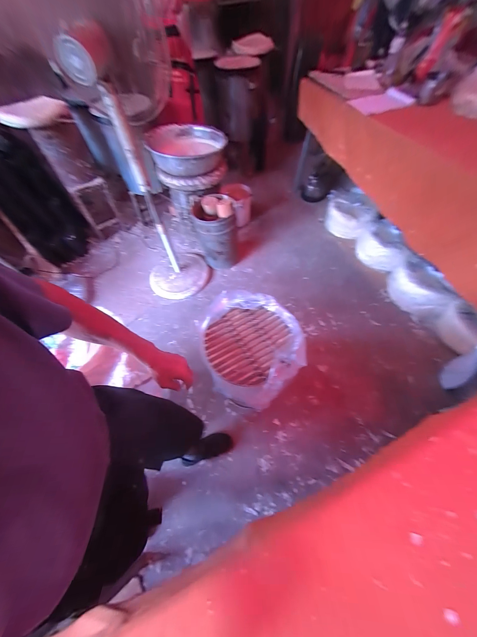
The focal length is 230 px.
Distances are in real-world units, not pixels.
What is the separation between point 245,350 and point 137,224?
5.542 ft

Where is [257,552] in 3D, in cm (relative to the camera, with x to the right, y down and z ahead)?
(3.2, 38.6, 37.9)

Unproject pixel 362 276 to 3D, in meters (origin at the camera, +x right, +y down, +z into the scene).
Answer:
(0.894, -0.301, 1.650)

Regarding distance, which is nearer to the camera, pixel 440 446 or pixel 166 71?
pixel 440 446

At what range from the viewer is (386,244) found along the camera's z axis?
154.3 cm

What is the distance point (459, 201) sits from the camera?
1122 millimetres

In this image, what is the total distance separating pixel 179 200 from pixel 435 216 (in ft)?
5.006

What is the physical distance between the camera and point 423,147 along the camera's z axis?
1.185m

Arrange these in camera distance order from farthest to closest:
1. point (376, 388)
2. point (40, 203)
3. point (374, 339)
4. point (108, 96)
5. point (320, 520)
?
point (40, 203), point (374, 339), point (376, 388), point (108, 96), point (320, 520)

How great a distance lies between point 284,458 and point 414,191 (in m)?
1.608

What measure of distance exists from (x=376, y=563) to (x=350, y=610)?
72 millimetres

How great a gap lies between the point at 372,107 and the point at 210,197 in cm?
101.9

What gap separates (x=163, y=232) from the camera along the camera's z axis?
1.403 m

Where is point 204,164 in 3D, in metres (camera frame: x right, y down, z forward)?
(-0.205, -0.922, 1.379)

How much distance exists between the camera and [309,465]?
107.7 cm

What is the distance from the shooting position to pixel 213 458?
3.656 ft

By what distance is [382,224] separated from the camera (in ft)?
5.129

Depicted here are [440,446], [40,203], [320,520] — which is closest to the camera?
[320,520]

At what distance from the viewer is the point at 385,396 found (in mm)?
1231

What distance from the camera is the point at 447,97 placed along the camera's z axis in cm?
125.1

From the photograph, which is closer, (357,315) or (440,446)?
(440,446)

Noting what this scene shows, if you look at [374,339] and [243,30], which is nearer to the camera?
[374,339]

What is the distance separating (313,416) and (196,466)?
637mm
